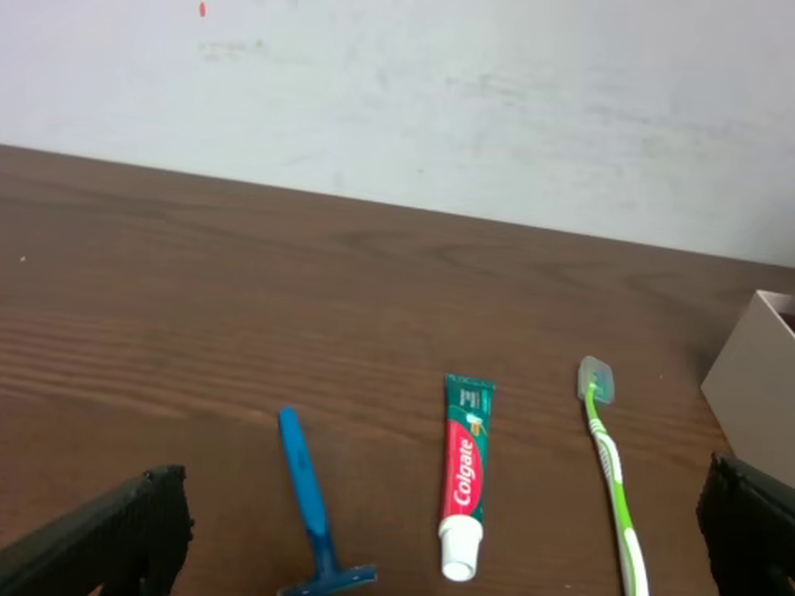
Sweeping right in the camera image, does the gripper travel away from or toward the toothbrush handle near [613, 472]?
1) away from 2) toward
2)
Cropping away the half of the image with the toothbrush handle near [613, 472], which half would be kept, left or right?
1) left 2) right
1)
